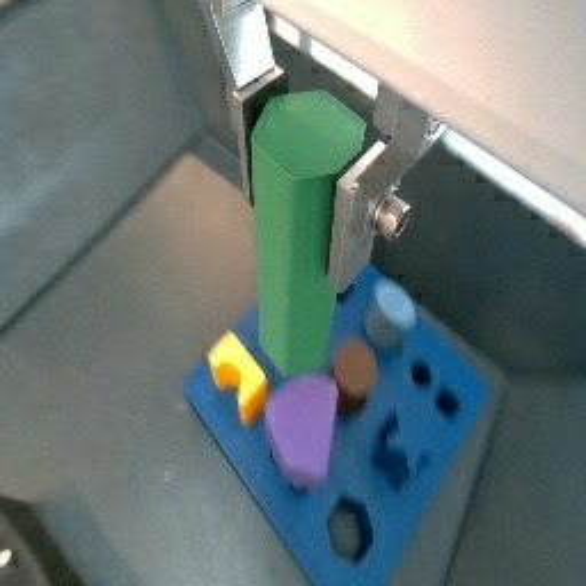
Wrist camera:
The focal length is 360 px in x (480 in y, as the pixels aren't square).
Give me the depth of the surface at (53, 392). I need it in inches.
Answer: 15.9 inches.
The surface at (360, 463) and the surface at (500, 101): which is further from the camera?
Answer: The surface at (360, 463).
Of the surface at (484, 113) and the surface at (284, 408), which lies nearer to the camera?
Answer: The surface at (484, 113).
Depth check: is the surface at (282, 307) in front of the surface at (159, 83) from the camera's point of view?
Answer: Yes.
